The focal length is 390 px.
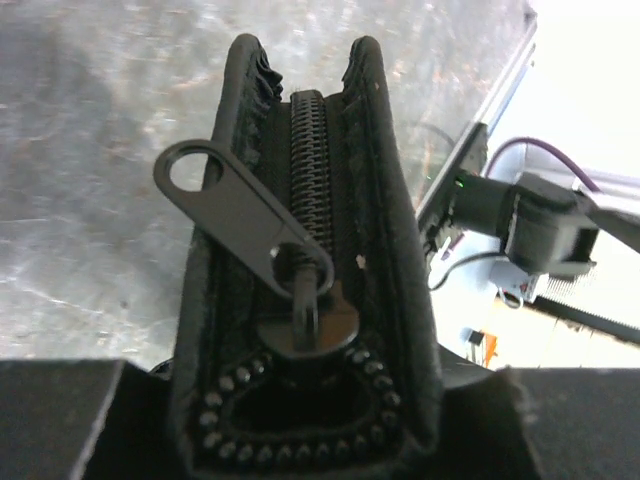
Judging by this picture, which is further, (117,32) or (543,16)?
(543,16)

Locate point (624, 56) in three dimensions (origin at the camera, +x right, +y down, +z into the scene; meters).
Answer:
(0.406, -0.252, 0.527)

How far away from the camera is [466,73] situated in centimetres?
40.7

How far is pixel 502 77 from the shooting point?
0.51m

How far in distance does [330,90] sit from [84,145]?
0.15 metres

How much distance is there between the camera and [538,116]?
0.62m

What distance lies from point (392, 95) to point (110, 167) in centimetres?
22.0

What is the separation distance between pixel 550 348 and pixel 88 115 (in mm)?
4611

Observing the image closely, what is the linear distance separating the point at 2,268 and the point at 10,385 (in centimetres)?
13.3

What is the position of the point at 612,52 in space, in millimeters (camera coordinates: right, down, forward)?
(393, -259, 532)

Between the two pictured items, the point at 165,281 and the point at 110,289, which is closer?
the point at 110,289

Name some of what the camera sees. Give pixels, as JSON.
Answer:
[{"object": "zip", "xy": [310, 170]}]

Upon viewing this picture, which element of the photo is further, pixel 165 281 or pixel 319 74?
pixel 319 74

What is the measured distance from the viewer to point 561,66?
1.958ft

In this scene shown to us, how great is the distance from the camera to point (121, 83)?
0.482 ft

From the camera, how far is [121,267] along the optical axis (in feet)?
0.55

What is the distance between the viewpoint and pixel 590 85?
23.06 inches

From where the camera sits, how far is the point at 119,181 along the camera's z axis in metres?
0.16
